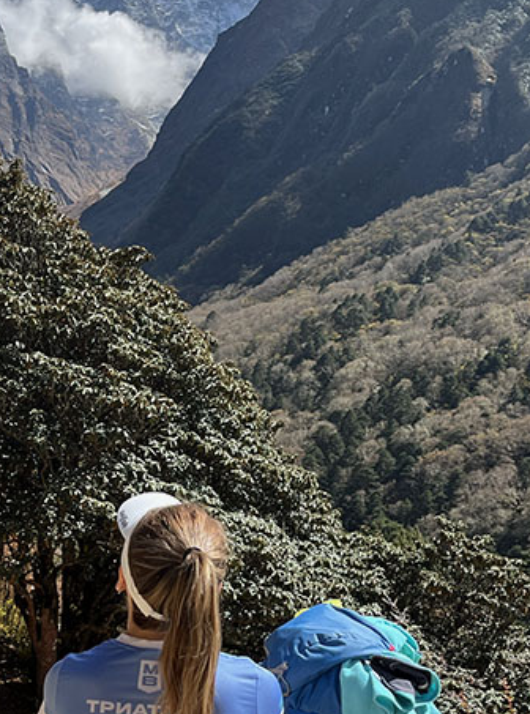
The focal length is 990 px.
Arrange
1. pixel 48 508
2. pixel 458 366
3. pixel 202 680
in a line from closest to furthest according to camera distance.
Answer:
pixel 202 680
pixel 48 508
pixel 458 366

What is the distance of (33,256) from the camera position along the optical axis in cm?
928

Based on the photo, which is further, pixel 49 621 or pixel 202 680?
pixel 49 621

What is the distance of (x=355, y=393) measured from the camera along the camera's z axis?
2177 inches

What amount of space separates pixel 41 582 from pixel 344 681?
480 centimetres

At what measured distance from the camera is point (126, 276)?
9.78 meters

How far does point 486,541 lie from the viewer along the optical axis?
1095cm

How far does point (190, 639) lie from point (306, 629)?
2.69 feet

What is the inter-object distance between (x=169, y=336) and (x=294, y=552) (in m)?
2.26

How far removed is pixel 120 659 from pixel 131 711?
0.12m

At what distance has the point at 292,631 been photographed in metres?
2.85

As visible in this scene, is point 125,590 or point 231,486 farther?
point 231,486

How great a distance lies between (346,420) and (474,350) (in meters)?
10.9

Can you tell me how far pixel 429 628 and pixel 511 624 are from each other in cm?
97

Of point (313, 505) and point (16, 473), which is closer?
point (16, 473)

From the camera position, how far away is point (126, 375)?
24.6 ft

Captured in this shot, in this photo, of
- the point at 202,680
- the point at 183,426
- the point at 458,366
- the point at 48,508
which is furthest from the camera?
the point at 458,366

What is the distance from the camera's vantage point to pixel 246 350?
71.0 meters

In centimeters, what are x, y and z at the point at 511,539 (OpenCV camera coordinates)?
(923, 692, 3777)

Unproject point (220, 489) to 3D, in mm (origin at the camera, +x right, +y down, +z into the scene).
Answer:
(-364, 1067, 7916)

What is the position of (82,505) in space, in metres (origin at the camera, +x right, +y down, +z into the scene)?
(-1.20, 0.98, 6.42)

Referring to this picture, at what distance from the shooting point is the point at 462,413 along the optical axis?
47.9 meters

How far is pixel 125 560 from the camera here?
212 cm
